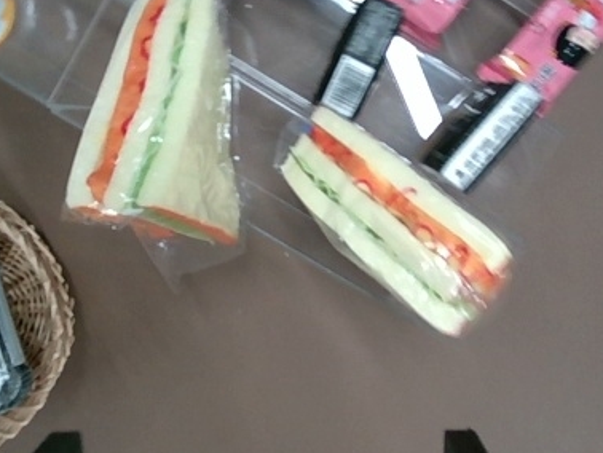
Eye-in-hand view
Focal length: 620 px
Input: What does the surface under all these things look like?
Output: It is a plain, brownish-grey surface.
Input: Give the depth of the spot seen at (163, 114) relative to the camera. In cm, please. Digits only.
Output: 28.6
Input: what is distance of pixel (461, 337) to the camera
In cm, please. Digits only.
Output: 53.5
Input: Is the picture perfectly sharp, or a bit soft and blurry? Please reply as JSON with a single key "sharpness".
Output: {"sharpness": "a bit soft and blurry"}
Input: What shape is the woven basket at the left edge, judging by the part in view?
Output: Rounded, with a curved rim
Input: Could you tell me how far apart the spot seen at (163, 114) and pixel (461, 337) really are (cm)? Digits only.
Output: 35.5
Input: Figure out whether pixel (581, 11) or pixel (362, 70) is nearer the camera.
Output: pixel (362, 70)
